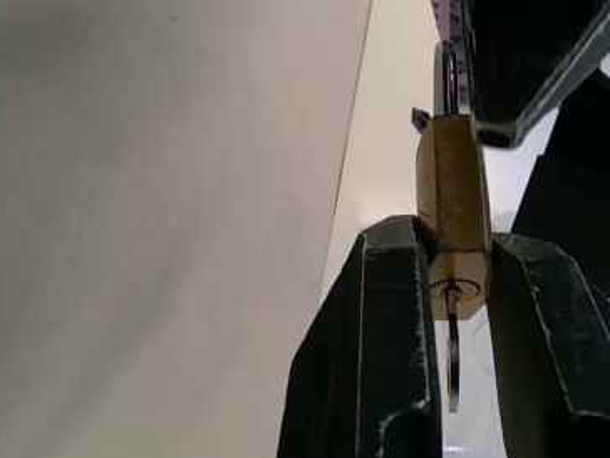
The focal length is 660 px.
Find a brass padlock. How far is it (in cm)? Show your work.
Pixel: (451, 182)
Opposite edges: (422, 228), (490, 222)
Size in the image = √((490 - 422)² + (228 - 222)²) = 68 px
Real size ≈ 1.0 cm
Distance from the camera = focal length · real size / size in the image = 660 · 1.0 / 68 = 9.7 cm
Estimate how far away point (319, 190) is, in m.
0.376
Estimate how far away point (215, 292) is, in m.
0.257
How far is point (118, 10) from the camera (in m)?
0.209
